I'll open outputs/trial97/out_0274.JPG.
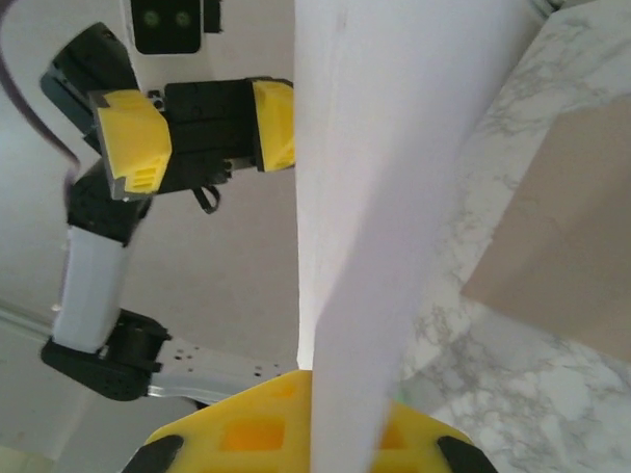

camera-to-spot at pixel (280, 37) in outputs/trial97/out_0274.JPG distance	27.4 in
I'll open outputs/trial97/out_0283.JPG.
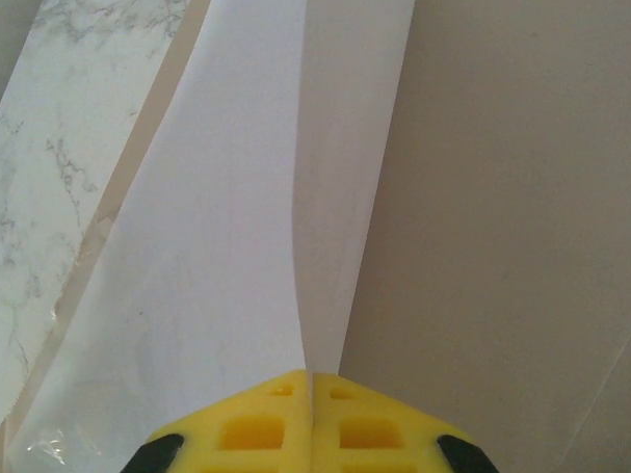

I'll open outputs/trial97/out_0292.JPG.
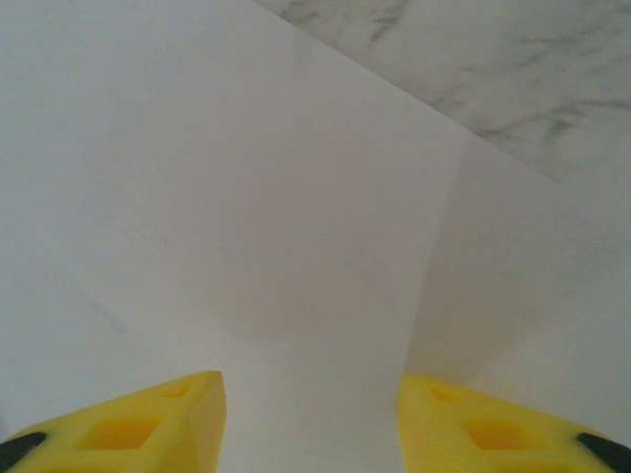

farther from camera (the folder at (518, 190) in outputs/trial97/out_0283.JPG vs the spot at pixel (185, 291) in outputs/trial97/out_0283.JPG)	the spot at pixel (185, 291) in outputs/trial97/out_0283.JPG
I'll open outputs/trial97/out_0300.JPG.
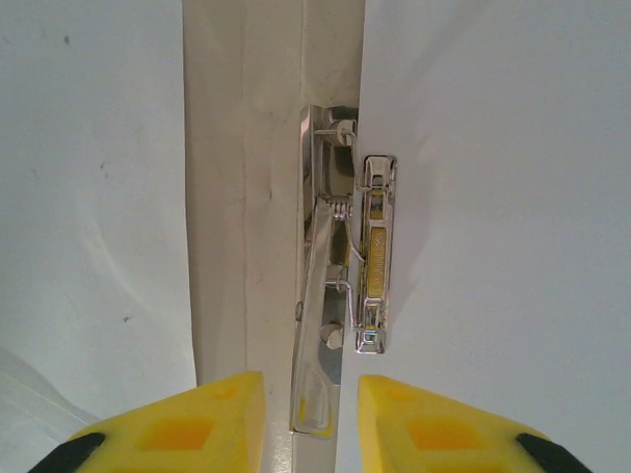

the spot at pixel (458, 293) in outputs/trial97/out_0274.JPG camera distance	24.0 in
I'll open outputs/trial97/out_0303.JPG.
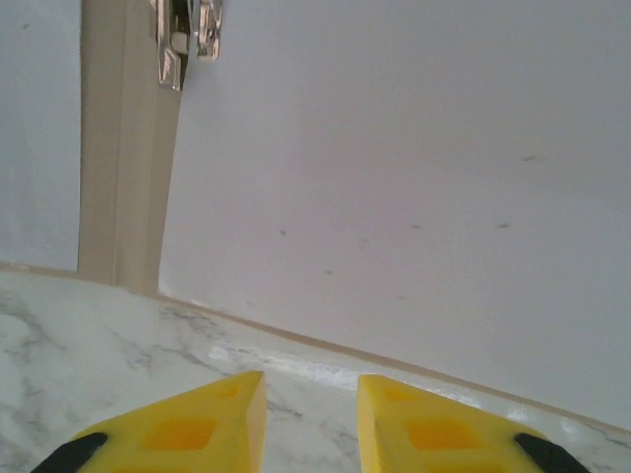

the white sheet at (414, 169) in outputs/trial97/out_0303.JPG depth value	6.4 in
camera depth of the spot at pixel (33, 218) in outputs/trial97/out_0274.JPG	26.8 in
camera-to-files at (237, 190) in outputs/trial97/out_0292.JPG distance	4.0 in
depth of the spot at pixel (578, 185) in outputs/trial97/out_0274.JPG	20.3 in
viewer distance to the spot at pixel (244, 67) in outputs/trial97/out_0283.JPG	7.3 in
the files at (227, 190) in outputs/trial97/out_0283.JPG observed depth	6.9 in
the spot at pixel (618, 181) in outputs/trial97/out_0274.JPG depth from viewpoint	18.6 in
